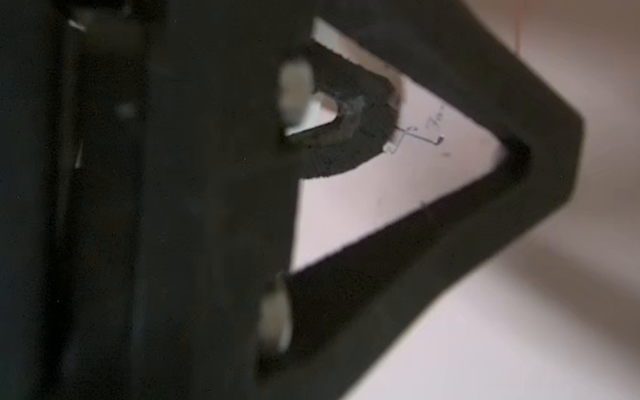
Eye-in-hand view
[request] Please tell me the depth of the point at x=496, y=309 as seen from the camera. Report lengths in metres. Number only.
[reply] 0.128
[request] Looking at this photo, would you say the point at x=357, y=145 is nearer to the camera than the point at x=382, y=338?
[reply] No.
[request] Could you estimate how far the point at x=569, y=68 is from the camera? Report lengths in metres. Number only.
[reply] 0.106
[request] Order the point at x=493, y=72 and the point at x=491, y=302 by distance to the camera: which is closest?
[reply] point at x=493, y=72
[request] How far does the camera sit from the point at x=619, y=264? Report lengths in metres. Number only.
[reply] 0.111
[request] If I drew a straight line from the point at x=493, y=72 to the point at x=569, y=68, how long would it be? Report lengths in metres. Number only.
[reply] 0.045
